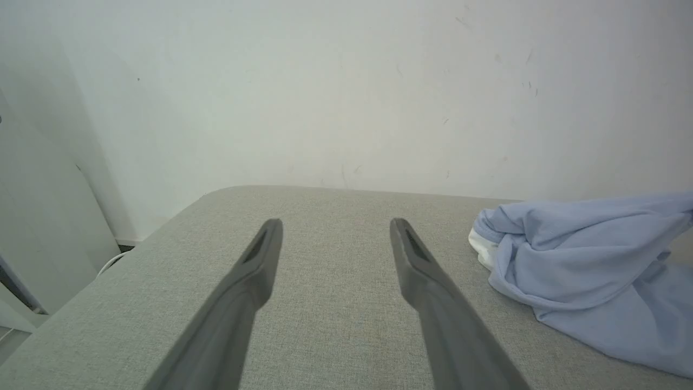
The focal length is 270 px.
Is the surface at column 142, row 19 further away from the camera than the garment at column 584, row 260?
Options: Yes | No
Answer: Yes
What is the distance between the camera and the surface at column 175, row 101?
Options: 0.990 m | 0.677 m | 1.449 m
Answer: 0.677 m
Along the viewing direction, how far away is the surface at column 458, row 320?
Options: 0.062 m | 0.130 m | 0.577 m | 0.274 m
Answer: 0.062 m
